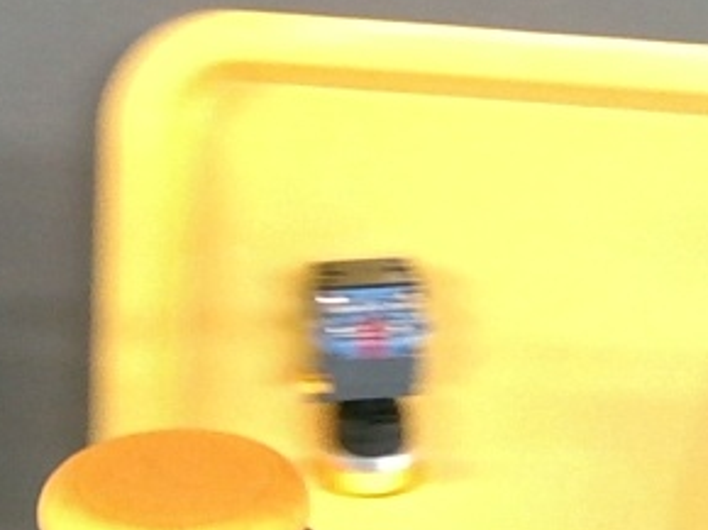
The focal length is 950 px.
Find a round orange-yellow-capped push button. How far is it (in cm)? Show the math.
Position in the image: (172, 514)
Endpoints: (37, 515), (306, 515)
Apparent span = 306 − 37 = 269 px
Real span ≈ 3.8 cm
Depth = focal length × real span ÷ apparent span = 950 × 3.8 ÷ 269 = 13.4 cm
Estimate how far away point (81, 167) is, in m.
0.318
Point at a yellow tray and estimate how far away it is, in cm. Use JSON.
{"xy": [687, 252], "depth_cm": 32.3}
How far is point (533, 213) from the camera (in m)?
0.319
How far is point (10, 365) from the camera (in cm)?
34.0
